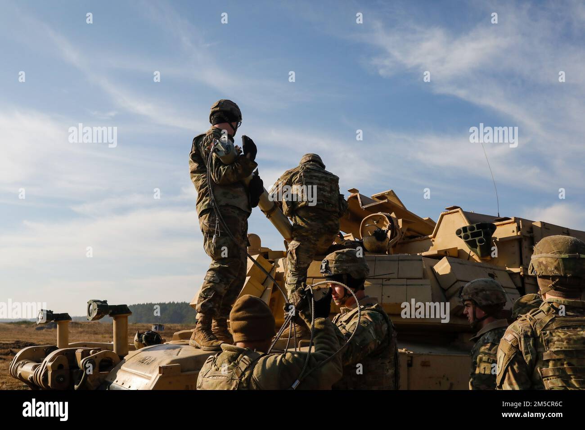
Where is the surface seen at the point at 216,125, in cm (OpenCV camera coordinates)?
(-70, -83, 549)

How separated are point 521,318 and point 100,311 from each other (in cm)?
412

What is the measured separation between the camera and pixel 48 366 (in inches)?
223

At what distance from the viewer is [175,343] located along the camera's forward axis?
580 centimetres

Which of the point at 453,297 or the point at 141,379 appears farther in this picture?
the point at 453,297

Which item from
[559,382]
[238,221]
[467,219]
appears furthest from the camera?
[467,219]

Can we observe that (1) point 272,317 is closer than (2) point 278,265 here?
Yes

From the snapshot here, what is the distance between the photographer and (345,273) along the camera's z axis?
4168mm

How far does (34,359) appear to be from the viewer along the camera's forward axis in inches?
273

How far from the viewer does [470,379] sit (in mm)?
4047

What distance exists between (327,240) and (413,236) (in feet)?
12.3

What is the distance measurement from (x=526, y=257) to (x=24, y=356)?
6.43 m

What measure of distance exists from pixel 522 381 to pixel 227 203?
9.79 feet

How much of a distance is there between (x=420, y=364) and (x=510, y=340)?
3.02 m

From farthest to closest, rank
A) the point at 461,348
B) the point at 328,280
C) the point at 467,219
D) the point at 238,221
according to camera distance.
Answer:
the point at 467,219 > the point at 461,348 > the point at 238,221 > the point at 328,280

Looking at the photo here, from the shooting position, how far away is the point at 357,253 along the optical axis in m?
4.36

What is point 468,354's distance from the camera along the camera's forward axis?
6.39 meters

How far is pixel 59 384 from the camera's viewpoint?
18.5 feet

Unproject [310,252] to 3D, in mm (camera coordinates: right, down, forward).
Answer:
(187, 391, 6266)

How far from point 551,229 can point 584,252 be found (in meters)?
5.58

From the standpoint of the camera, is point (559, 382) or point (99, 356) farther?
point (99, 356)

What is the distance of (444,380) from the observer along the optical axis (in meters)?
6.10

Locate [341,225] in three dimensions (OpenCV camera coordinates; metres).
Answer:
(0.80, 0.17, 9.72)
